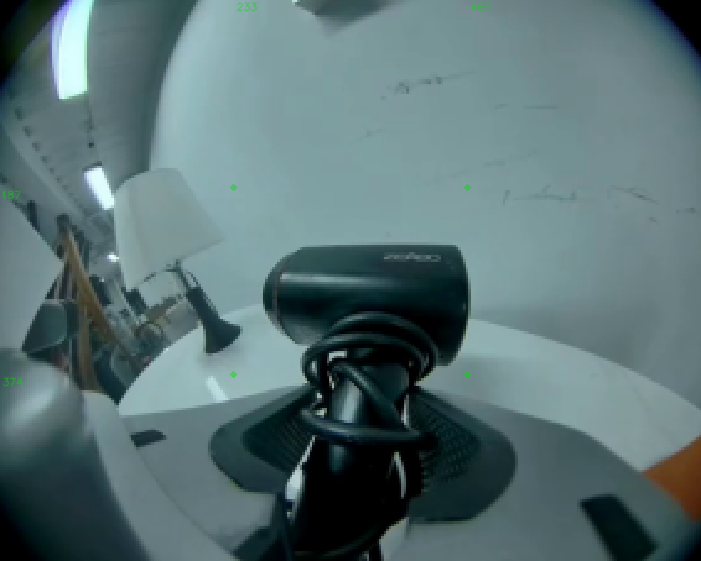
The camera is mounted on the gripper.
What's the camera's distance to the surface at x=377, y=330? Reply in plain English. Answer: Roughly 9.0 centimetres.
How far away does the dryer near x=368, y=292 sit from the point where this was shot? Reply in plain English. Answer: Somewhere near 9.7 centimetres.
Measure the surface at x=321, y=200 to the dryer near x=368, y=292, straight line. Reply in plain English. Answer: Looks like 25.6 centimetres.
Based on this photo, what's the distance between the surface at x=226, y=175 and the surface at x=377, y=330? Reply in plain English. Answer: roughly 59.2 centimetres
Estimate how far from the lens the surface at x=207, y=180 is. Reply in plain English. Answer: Estimated at 51.1 centimetres.
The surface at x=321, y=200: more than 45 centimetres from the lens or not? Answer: No.
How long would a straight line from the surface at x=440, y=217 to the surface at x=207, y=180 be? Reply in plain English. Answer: Somewhere around 73.2 centimetres.
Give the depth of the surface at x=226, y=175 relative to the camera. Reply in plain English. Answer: It's about 43.0 centimetres away.
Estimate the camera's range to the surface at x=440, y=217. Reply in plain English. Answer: I'd estimate 21.1 centimetres.
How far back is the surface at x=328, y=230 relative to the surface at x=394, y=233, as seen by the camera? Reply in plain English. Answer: It's 6.4 centimetres deeper.
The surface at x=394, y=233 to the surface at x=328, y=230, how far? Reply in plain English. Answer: It comes to 12.3 centimetres.
